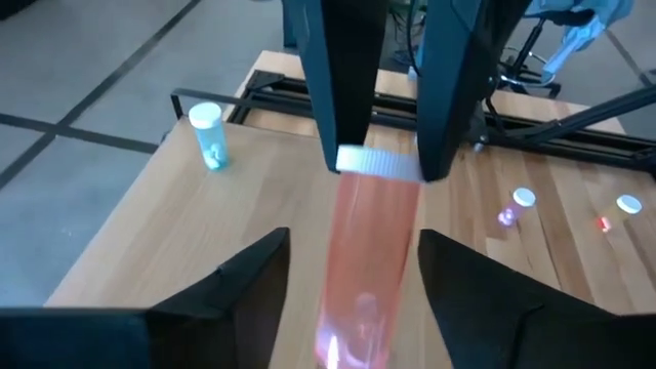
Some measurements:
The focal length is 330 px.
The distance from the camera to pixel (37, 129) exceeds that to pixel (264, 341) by 162 cm.
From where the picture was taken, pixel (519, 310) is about 6 cm away.
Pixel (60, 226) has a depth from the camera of 135 cm.
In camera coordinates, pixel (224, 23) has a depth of 254 cm.
